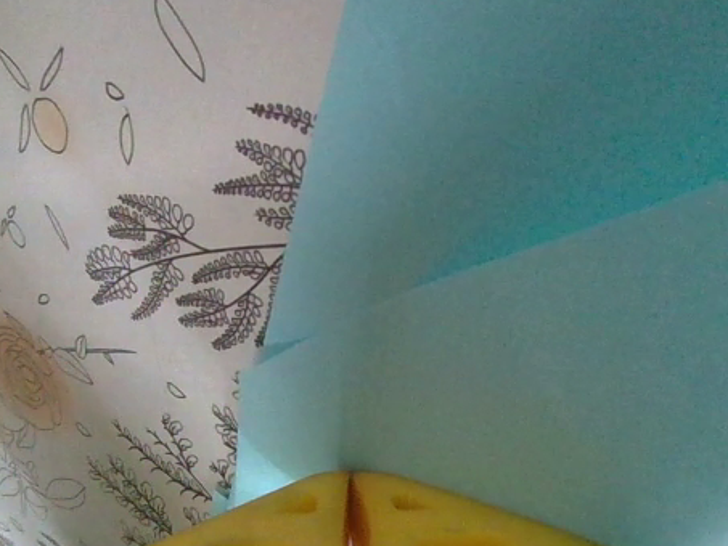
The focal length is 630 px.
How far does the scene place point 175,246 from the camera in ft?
0.311

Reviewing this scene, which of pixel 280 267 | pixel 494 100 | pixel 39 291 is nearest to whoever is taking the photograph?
pixel 494 100

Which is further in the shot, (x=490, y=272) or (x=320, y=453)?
(x=320, y=453)

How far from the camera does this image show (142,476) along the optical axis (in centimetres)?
12.5

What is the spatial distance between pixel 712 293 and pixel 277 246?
5.1cm

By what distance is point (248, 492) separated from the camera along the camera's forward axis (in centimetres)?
10.7

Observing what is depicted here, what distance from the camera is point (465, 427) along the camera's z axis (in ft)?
0.249

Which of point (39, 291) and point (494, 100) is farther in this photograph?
point (39, 291)

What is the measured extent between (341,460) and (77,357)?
6.3cm

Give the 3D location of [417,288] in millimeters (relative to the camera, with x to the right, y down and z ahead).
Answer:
(6, 2, 73)

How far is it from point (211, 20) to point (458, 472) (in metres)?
0.064

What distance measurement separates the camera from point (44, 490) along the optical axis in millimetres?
154

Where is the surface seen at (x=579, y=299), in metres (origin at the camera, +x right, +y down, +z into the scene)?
(0.021, 0.003, 0.063)

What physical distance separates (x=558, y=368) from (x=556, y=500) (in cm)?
1.7

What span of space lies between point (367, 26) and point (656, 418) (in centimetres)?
4.9

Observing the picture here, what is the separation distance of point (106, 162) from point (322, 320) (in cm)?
4.4

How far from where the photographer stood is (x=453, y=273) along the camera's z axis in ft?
0.229

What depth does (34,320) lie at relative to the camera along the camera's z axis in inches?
4.97

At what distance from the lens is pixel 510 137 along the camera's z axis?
6.1 centimetres

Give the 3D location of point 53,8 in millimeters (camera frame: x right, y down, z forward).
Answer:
(-46, -39, 90)

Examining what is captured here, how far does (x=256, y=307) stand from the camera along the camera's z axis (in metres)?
0.090

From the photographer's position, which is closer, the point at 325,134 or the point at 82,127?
the point at 325,134

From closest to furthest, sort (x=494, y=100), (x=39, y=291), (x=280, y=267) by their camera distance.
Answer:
(x=494, y=100) < (x=280, y=267) < (x=39, y=291)
